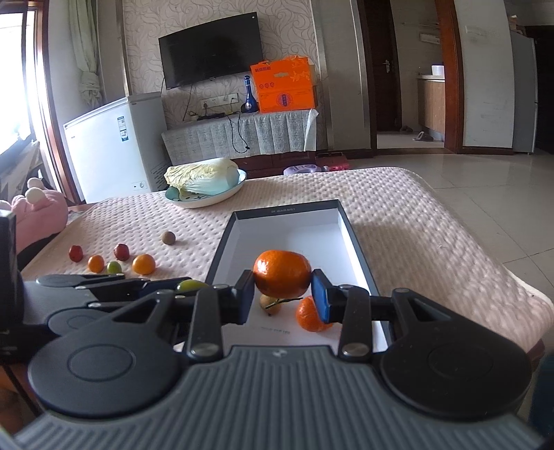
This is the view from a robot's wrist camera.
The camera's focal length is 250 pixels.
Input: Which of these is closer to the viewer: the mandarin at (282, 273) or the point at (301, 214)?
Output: The mandarin at (282, 273) sits closer.
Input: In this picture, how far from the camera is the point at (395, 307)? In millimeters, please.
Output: I'd estimate 79 millimeters.
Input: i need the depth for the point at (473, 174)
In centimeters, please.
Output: Its depth is about 170.9 centimeters.
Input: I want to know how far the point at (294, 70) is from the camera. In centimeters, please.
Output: It's 153.8 centimeters away.
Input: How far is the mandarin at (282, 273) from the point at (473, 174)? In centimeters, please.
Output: That's roughly 228.7 centimeters.
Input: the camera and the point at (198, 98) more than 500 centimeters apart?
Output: No.
